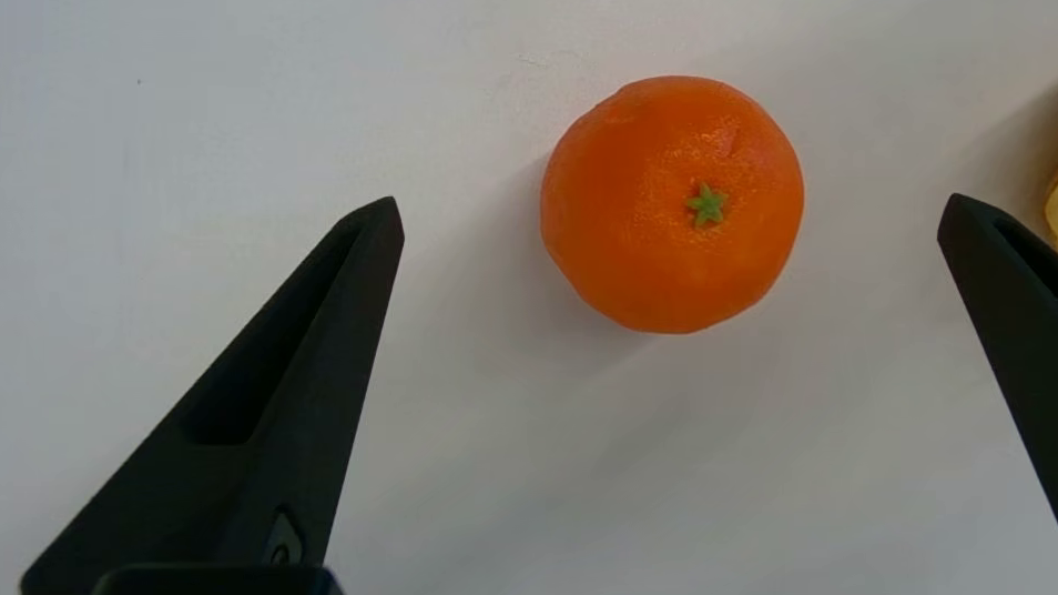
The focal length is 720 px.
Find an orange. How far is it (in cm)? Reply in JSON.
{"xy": [673, 204], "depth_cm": 18.3}
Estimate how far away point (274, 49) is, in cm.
23.0
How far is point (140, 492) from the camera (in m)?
0.07
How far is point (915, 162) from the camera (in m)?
0.27
